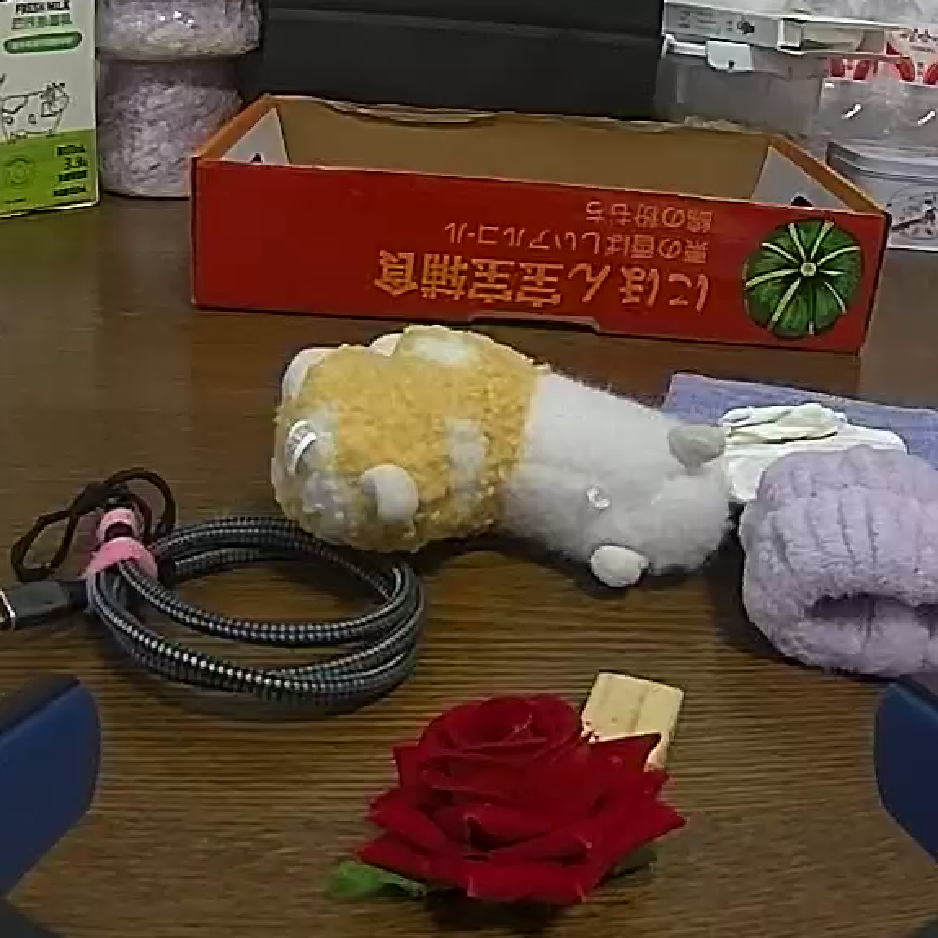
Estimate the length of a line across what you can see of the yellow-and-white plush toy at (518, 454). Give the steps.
True span ≈ 12.7 cm
Edges: (276, 419), (726, 485)
Span in the image = √((726 - 276)² + (485 - 419)²) = 455 px
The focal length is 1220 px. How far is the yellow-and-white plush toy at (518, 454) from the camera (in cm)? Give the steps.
Distance = focal length · true span / span in the image = 1220 · 12.7 / 455 = 34.1 cm
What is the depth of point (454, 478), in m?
0.322
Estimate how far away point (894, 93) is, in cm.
84.5
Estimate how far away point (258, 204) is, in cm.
53.5
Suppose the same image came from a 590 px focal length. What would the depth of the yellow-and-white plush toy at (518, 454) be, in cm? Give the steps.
Distance = focal length · true span / span in the image = 590 · 12.7 / 455 = 16.5 cm
